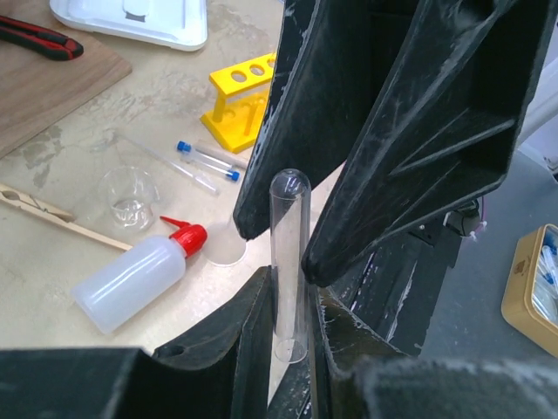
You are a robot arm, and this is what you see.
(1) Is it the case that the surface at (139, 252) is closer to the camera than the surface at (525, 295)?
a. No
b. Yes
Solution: b. Yes
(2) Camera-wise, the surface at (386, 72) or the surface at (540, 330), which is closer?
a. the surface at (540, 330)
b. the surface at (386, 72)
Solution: b. the surface at (386, 72)
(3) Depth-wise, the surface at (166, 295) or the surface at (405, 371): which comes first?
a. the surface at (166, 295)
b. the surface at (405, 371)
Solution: b. the surface at (405, 371)
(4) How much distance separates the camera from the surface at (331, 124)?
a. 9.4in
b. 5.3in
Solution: b. 5.3in
